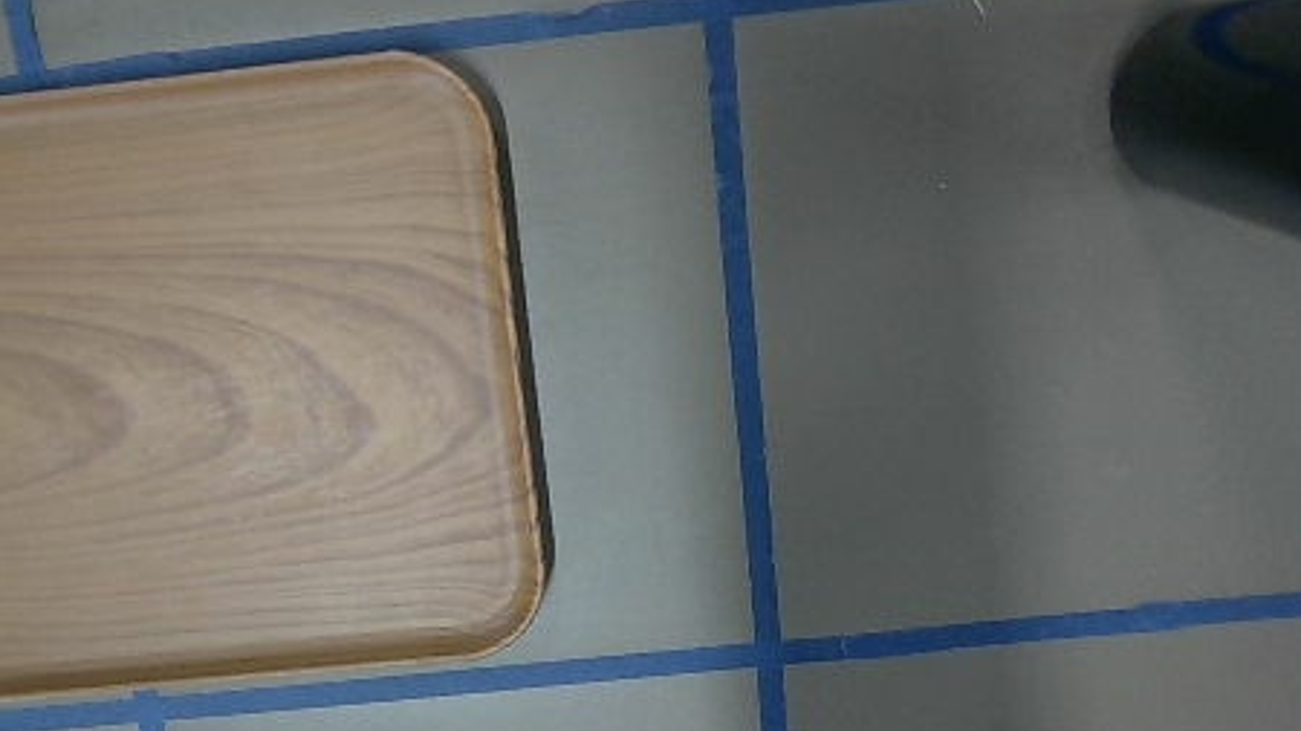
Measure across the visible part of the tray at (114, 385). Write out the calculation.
Physical size ≈ 22.1 cm
Opposite edges: (62, 94), (129, 679)
Size in pixels = sqrt((129 - 62)^2 + (679 - 94)^2) = 589 px
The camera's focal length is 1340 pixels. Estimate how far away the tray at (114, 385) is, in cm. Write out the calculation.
Distance from the camera = focal length * physical size / size in pixels = 1340 * 22.1 / 589 = 50.3 cm
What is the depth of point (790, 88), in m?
0.465
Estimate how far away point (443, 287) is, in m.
0.481
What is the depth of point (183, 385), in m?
0.492
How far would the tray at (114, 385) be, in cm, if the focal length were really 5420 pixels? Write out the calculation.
Distance from the camera = focal length * physical size / size in pixels = 5420 * 22.1 / 589 = 203.4 cm
